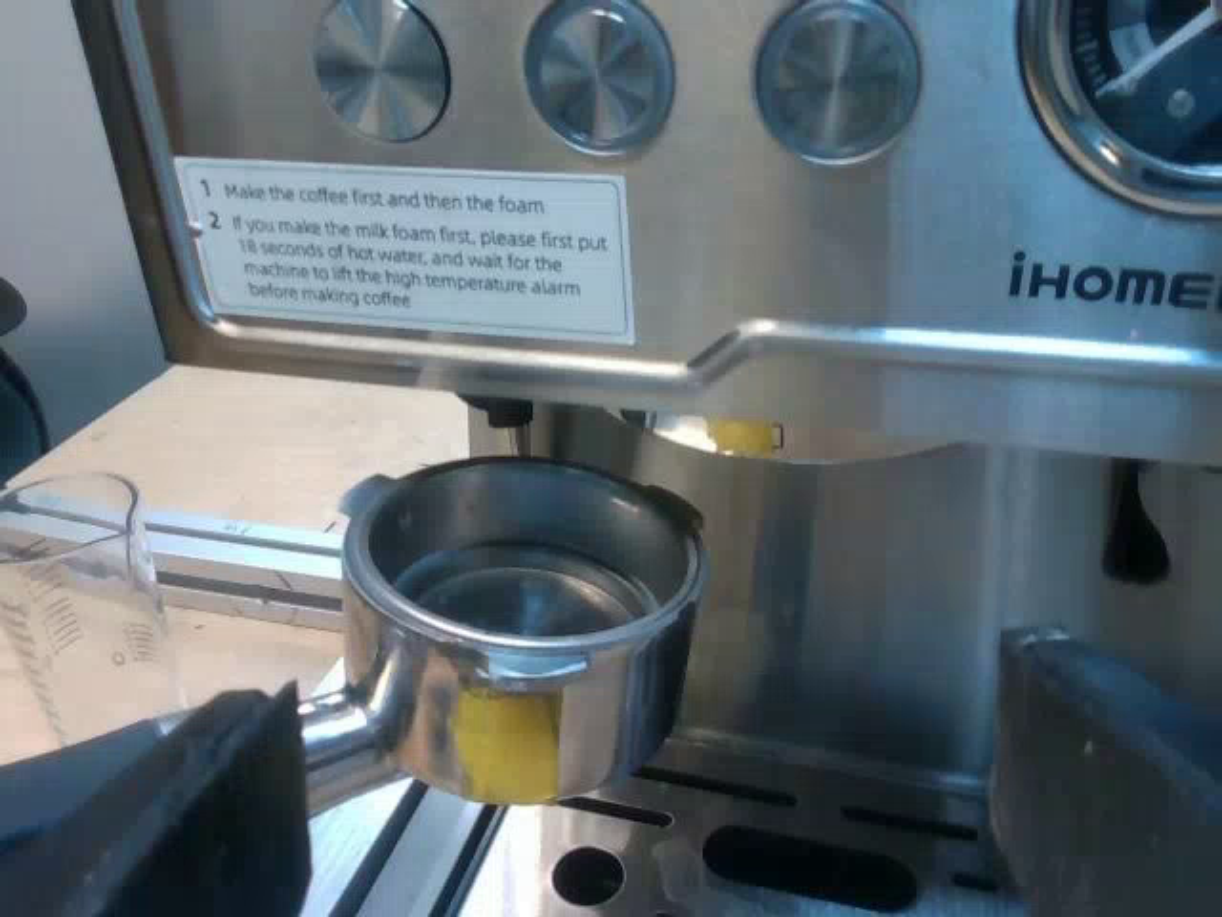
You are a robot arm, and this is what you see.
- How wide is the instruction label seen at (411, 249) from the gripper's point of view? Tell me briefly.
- About 2.5 centimetres, judging by the image.
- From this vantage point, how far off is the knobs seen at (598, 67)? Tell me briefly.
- 15.0 centimetres from the camera.
